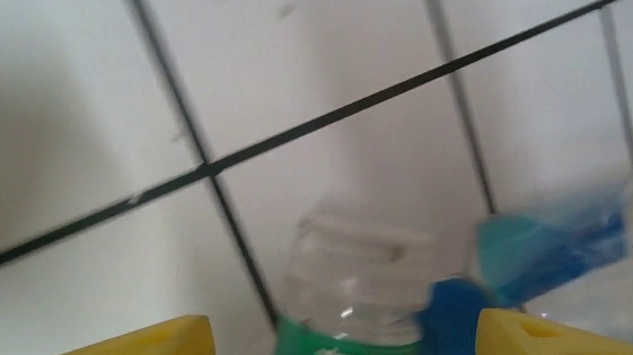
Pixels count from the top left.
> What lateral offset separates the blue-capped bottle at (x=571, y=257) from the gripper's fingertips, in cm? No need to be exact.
right 8 cm
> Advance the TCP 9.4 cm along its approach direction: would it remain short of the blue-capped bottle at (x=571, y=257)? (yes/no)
no
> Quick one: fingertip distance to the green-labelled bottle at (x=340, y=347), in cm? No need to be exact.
approximately 2 cm
